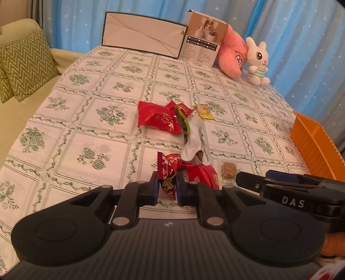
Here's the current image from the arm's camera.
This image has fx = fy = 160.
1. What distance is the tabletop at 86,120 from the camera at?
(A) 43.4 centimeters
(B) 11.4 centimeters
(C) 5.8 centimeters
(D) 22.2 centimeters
D
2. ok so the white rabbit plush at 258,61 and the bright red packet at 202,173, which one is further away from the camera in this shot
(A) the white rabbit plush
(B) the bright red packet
A
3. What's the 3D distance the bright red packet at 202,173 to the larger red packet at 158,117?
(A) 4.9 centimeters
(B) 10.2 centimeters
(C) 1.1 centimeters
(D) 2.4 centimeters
B
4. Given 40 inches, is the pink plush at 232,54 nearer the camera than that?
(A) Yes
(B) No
A
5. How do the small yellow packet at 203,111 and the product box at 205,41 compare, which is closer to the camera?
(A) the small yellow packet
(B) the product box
A
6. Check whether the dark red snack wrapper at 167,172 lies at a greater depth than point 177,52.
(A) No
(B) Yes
A
